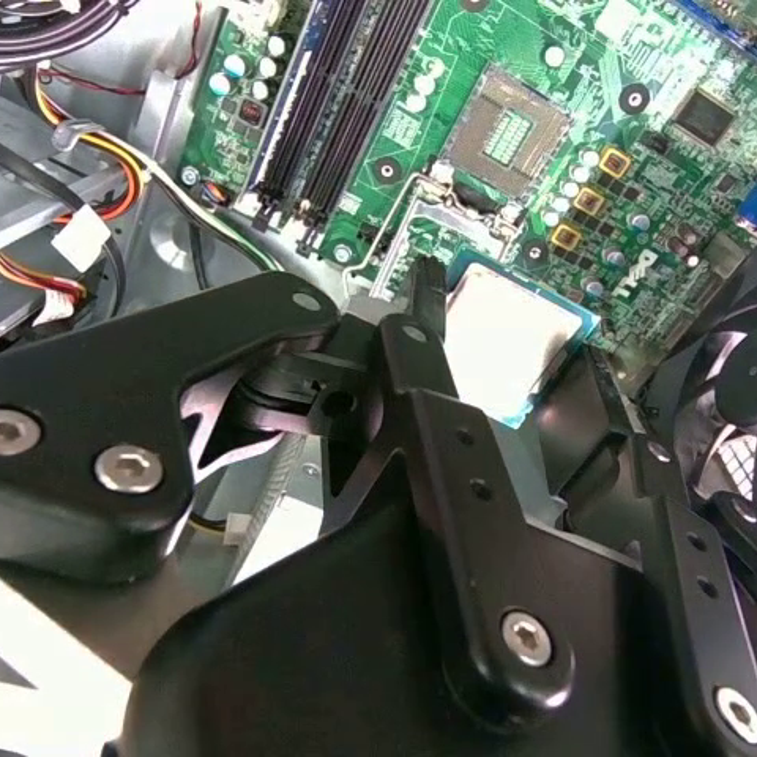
> Is the open socket's pixel x-coordinate greater than half the image width?
Yes.
> Splitting the image down the middle, would the right piece hold less or more of the open socket than the left piece?
More.
